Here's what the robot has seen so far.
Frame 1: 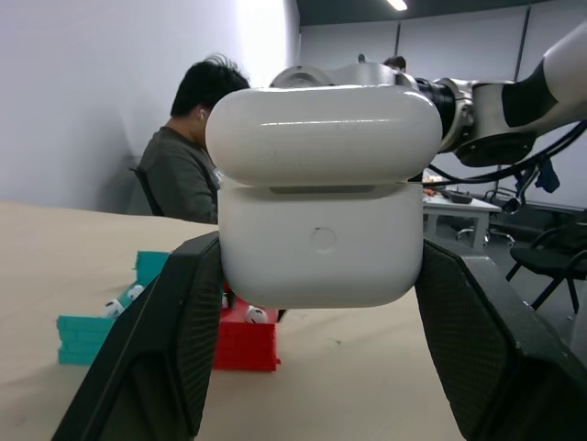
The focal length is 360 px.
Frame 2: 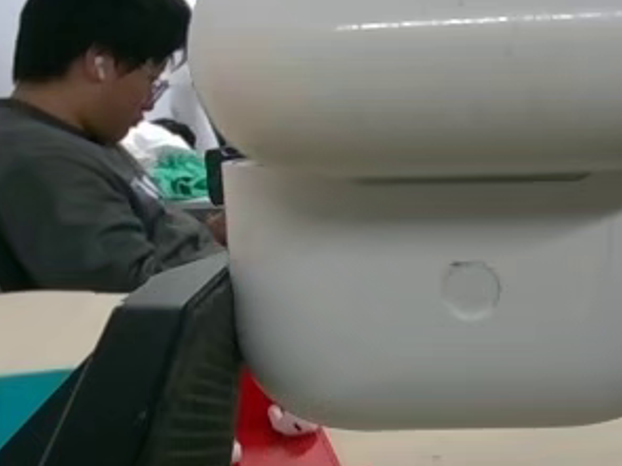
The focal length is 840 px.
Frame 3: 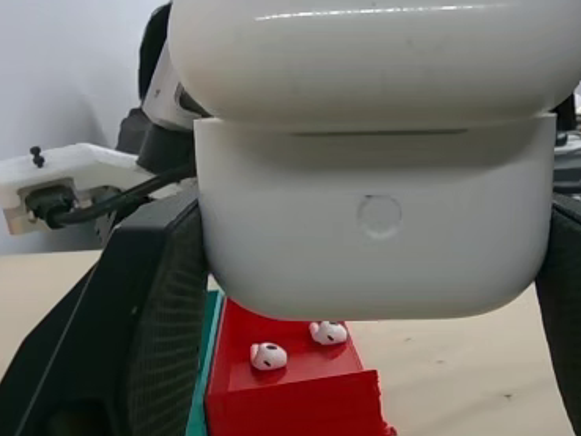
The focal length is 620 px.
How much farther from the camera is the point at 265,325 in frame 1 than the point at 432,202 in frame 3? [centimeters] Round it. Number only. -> 17
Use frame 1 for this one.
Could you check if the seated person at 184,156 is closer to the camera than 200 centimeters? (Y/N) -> Y
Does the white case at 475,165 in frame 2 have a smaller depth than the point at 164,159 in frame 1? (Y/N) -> Y
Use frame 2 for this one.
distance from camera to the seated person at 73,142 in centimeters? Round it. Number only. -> 98
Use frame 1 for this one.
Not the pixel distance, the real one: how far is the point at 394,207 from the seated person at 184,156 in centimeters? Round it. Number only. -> 92
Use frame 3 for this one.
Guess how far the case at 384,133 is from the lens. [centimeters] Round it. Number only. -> 8
